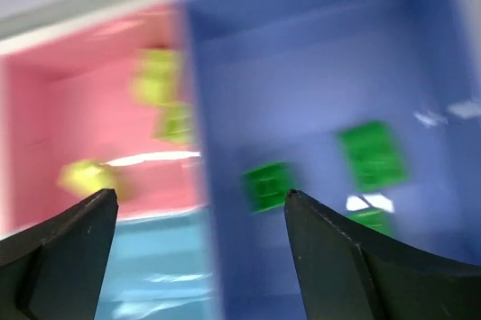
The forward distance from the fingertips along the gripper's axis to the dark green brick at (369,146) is 83 mm.
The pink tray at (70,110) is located 246 mm from the end effector's fingertips.
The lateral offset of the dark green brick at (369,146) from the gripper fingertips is 119 mm to the right.
